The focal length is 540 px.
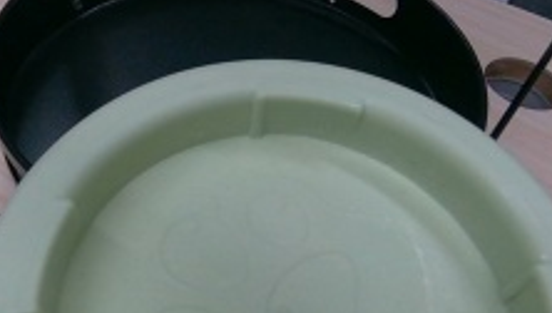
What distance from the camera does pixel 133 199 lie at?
0.081m

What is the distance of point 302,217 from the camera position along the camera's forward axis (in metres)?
0.083

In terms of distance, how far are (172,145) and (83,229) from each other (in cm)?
1.9

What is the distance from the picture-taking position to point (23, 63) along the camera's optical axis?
0.971 feet

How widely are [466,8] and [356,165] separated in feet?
1.182

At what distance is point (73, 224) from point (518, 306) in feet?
0.205

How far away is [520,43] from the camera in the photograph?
0.390m

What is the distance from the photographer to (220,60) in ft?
1.087

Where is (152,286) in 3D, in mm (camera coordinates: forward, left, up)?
(75, 18, -19)

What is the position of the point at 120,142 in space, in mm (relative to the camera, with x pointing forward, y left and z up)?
(79, 23, 2)

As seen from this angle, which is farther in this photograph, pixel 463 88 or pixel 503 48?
pixel 503 48

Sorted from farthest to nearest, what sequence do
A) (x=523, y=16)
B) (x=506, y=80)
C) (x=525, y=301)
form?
(x=523, y=16)
(x=506, y=80)
(x=525, y=301)

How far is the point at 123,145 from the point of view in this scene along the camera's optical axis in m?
0.079

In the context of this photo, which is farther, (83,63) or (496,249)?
(83,63)

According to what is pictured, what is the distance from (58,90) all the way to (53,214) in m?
0.247

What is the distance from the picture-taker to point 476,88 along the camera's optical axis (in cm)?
29.3

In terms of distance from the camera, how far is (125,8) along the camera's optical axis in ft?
1.161

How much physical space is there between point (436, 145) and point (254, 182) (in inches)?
1.09

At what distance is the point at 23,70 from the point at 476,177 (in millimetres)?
278

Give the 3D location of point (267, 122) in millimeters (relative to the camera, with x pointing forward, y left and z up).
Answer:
(88, 2, 5)

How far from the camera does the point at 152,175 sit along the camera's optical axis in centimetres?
8.3

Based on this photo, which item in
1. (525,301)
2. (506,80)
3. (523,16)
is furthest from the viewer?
(523,16)
